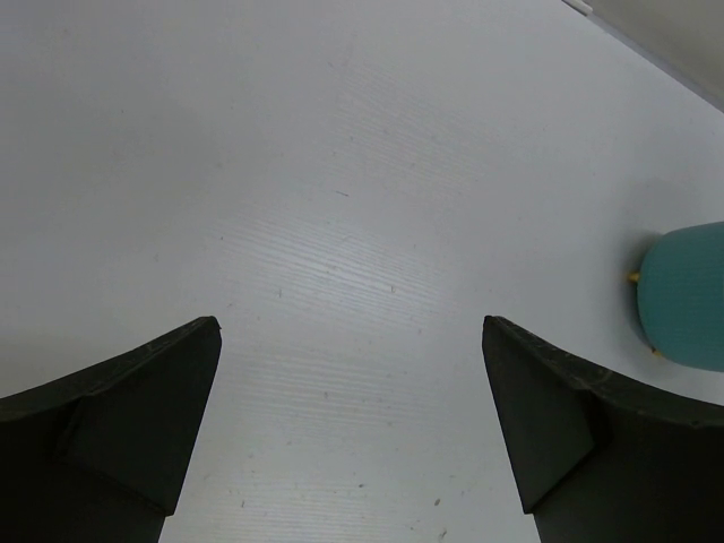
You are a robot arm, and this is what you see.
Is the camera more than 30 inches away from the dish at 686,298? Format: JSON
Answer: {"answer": false}
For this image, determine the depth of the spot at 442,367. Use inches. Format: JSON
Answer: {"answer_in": 14.2}
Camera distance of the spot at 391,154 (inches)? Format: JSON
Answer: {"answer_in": 13.9}
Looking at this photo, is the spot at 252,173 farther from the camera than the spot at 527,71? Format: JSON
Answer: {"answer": false}
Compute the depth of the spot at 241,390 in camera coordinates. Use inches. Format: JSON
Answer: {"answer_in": 11.6}
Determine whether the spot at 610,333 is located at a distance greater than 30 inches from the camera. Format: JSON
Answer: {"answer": false}
